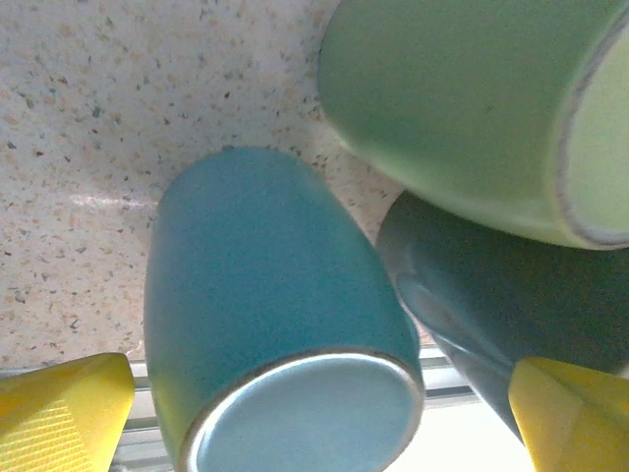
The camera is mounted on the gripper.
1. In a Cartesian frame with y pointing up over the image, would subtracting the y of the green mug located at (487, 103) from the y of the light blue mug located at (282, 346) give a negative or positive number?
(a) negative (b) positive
(a) negative
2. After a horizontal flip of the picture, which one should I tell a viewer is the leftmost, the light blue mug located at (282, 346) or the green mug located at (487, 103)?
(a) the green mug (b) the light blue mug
(a) the green mug
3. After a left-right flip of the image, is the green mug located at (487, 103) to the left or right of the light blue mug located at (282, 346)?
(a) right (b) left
(b) left
